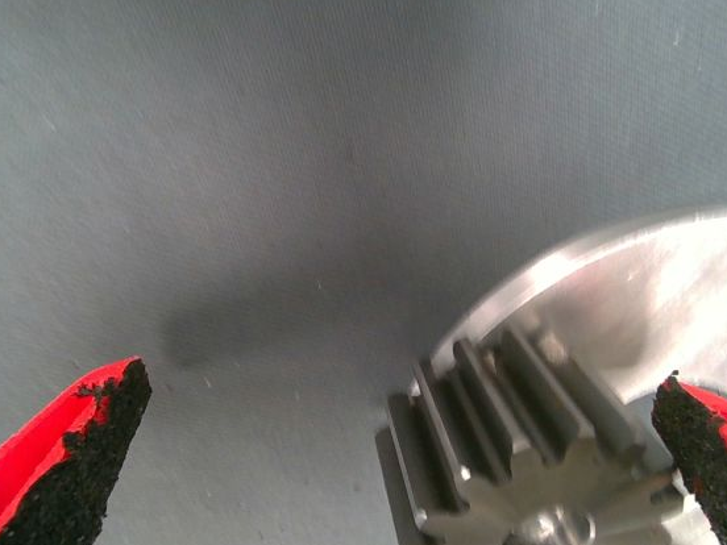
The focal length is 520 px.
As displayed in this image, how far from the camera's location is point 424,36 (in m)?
0.083

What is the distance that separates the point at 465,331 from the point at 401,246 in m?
0.023

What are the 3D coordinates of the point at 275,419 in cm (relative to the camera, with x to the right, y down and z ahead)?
(-2.0, 3.3, 11.4)

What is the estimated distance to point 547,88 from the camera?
0.091 metres

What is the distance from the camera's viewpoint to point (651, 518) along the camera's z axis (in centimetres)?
8.6

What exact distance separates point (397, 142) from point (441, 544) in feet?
0.221

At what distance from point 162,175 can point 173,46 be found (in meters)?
0.021

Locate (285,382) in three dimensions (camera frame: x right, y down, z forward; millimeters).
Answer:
(-17, 24, 110)

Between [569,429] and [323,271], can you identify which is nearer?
[569,429]

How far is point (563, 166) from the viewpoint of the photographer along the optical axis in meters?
0.098

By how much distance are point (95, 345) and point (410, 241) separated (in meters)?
0.064

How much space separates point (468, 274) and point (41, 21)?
0.277 feet

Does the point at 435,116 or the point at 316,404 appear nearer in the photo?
the point at 435,116

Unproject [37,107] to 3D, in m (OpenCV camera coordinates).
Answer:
(-0.051, -0.026, 0.078)

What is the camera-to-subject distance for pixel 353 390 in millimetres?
114

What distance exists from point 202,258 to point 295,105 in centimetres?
3.3

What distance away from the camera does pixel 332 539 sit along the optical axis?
137 millimetres

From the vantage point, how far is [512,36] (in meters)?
0.086

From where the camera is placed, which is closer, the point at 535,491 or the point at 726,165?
the point at 535,491

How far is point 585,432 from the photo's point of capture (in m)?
0.076

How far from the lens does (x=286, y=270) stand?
0.098 m
